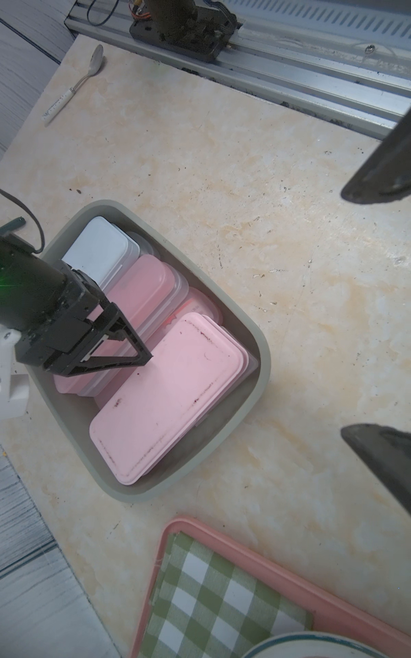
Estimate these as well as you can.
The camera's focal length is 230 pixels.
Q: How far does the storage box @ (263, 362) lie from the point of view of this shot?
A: Estimated at 22.5 centimetres.
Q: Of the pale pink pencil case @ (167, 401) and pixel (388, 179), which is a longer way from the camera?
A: I'd go with the pale pink pencil case @ (167, 401).
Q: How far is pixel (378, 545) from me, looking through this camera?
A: Estimated at 22.8 centimetres.
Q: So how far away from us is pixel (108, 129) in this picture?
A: 41.6 centimetres, roughly.
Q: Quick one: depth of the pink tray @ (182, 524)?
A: Roughly 28.5 centimetres.
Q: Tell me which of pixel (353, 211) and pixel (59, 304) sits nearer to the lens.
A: Pixel (59, 304) sits closer.
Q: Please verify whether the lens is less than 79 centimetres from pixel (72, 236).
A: Yes.
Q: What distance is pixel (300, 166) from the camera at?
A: Approximately 29.6 centimetres.
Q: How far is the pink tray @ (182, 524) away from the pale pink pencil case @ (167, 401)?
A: Straight line: 16.6 centimetres.
